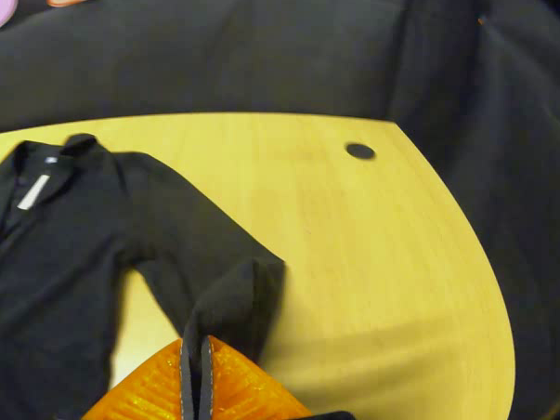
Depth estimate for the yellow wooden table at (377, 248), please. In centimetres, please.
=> 36 cm
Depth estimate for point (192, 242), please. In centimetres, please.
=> 32 cm
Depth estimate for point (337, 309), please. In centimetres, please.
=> 29 cm
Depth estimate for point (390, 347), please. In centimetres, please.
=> 26 cm
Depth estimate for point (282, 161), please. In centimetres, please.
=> 48 cm
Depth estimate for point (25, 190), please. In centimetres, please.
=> 35 cm
